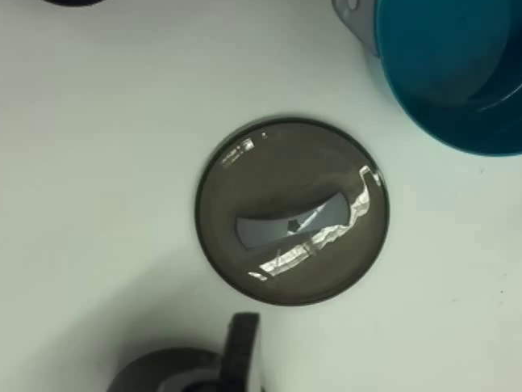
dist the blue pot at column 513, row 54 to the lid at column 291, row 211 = 0.147 metres
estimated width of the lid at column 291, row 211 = 0.114 metres
